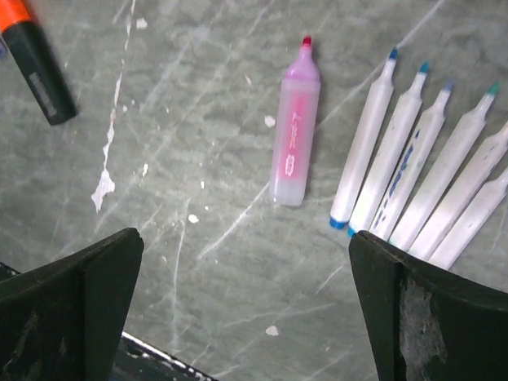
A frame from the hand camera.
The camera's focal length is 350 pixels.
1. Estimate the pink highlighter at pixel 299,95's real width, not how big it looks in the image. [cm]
2.3 cm.
